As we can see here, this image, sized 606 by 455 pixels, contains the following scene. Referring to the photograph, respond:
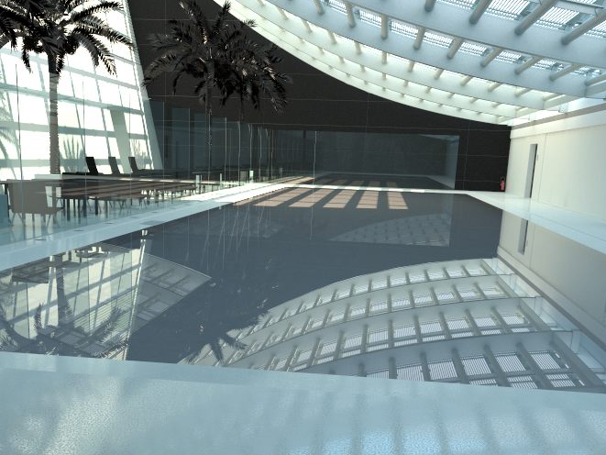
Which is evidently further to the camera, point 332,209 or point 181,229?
point 332,209

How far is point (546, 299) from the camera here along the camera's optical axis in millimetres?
9425

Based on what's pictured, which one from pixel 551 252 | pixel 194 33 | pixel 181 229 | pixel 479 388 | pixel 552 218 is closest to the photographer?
pixel 479 388

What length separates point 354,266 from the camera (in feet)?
38.2

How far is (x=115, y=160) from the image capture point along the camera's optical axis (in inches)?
682

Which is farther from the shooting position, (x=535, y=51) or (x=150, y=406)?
(x=535, y=51)

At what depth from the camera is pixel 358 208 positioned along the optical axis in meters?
25.1

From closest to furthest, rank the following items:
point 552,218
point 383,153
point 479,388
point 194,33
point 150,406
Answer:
point 150,406
point 479,388
point 552,218
point 194,33
point 383,153

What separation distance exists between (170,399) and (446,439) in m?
1.67

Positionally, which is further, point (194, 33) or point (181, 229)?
point (194, 33)

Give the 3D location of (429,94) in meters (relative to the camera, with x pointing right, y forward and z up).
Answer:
(5.33, 35.94, 5.51)

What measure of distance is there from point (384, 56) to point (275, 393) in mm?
24158

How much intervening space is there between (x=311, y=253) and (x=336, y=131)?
30510 millimetres

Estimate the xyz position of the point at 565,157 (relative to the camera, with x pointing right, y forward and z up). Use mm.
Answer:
(9135, 29383, 2340)

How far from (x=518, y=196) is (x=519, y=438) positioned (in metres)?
34.1

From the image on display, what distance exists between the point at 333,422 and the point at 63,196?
1110cm

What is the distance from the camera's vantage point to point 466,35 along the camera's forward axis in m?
17.9

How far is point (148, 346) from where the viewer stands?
629 centimetres

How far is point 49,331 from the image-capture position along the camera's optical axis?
6.65 m

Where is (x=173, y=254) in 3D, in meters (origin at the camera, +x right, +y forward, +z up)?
(-1.96, 12.17, -0.40)

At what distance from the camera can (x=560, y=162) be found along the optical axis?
3002 cm

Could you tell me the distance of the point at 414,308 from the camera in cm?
847

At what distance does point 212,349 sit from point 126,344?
2.30 feet
